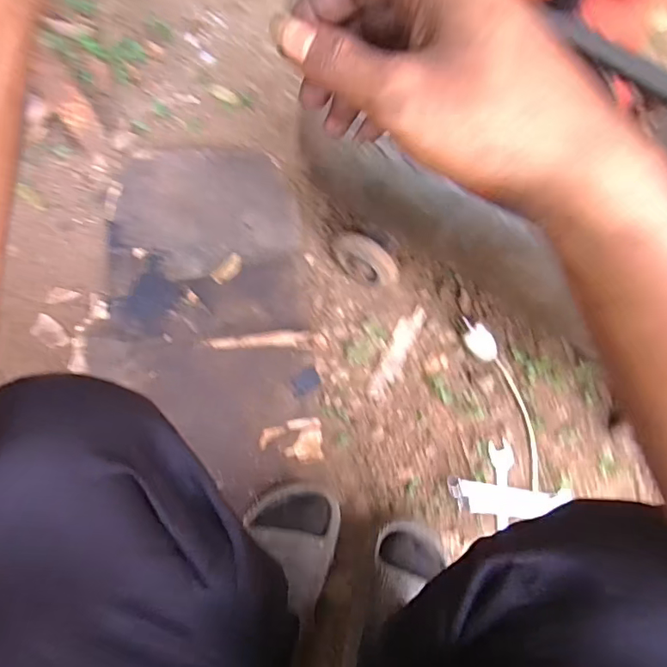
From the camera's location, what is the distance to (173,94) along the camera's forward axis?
710 mm

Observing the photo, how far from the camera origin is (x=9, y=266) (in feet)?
2.215

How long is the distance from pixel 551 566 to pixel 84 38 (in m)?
0.838

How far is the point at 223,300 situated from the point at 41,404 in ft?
1.501

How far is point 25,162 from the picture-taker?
0.692 metres

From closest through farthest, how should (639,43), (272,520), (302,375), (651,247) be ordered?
1. (651,247)
2. (272,520)
3. (302,375)
4. (639,43)

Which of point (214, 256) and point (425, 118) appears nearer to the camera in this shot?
point (425, 118)

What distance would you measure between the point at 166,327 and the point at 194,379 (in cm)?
7.9

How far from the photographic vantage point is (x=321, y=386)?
665 mm

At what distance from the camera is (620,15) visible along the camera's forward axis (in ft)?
2.575

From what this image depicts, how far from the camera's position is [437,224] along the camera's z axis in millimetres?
496

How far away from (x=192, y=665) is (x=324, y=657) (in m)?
0.388

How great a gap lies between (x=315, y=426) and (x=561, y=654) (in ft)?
1.413

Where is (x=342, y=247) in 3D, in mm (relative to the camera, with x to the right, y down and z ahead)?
(12, -113, 648)

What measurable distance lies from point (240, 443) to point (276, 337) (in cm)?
14.5

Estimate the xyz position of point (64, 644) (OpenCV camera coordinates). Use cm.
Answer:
(-11.1, 12.8, 20.4)

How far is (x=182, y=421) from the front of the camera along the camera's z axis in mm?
646

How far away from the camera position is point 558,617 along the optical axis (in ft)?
0.831

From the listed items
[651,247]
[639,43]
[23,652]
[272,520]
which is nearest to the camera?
[651,247]

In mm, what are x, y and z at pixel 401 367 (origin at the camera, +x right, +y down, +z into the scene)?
(93, 46, 678)

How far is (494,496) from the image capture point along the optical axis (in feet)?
2.113

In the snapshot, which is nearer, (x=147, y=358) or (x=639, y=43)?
(x=147, y=358)

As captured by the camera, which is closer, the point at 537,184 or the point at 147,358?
the point at 537,184
